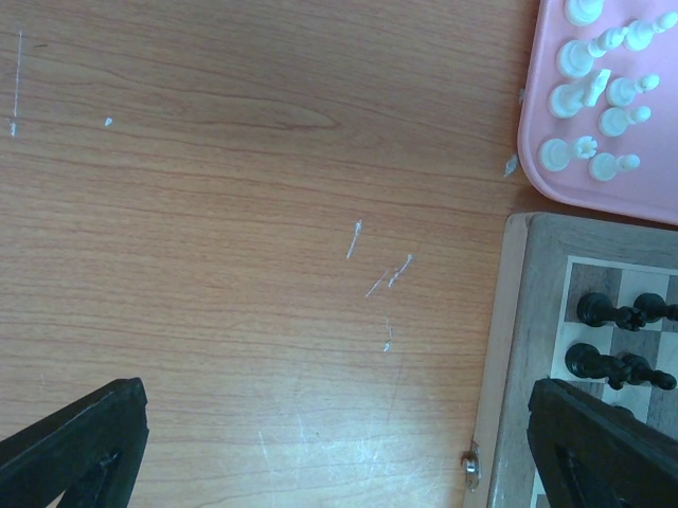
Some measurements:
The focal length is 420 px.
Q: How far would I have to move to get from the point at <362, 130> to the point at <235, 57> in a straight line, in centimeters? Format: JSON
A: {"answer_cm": 7.1}
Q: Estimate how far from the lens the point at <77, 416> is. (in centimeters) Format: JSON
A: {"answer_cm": 7.2}
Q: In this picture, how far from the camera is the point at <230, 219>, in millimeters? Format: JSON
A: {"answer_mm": 203}
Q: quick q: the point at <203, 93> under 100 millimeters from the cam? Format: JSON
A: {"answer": false}
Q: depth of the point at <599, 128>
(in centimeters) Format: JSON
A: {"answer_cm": 23.0}
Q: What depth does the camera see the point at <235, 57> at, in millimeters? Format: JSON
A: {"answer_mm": 199}
